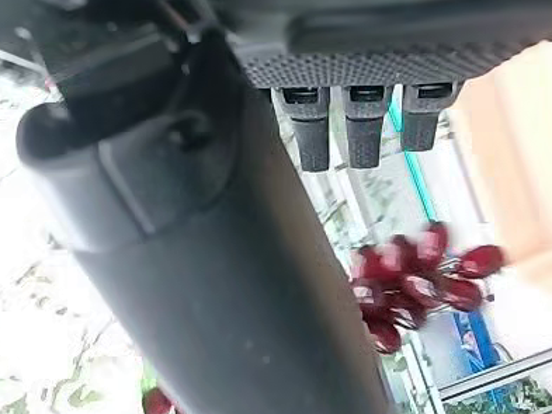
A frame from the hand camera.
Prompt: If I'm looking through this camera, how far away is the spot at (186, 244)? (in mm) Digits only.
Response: 66

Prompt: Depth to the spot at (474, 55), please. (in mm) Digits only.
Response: 75

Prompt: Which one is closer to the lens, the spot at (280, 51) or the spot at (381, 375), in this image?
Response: spot at (280, 51)

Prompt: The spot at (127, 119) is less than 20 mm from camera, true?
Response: no

